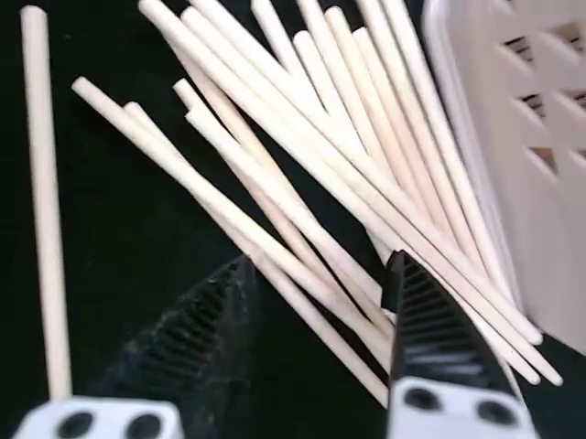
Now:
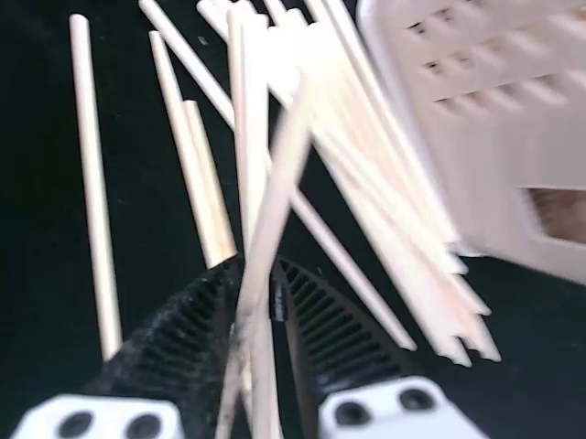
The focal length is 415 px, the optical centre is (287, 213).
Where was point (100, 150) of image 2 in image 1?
[53, 189]
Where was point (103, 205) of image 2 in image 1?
[55, 259]
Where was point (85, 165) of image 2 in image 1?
[33, 208]
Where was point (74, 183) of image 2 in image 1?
[18, 231]
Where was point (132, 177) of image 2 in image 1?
[95, 225]
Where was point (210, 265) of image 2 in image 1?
hidden
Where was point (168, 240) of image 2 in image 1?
[140, 304]
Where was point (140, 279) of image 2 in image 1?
[102, 352]
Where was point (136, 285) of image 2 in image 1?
[97, 360]
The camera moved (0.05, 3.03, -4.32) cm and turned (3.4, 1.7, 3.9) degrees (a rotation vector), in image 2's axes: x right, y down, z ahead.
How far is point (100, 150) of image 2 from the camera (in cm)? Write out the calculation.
In image 1: (53, 189)
Lens distortion: small
Corrected for the turn = (53, 189) rotated by (-3.4, -1.7, -3.9) degrees = (36, 230)
Shift in y = 230 - 150 = 80 px
Pixels from centre = 230 - 213 = 17 px
Depth = (focal length × move down - pixels from centre × move ahead) / shift = (415 × 3.03 - 17 × (-4.32)) / 80 = (1257.45 - (-73.44)) / 80 = 1330.89 / 80 = 16.6 cm
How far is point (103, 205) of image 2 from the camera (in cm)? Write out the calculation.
In image 1: (55, 259)
Lens distortion: small
Corrected for the turn = (55, 259) rotated by (-3.4, -1.7, -3.9) degrees = (41, 302)
Shift in y = 302 - 205 = 97 px
Pixels from centre = 302 - 213 = 89 px
Depth = (focal length × move down - pixels from centre × move ahead) / shift = (415 × 3.03 - 89 × (-4.32)) / 97 = (1257.45 - (-384.48)) / 97 = 1641.93 / 97 = 16.9 cm
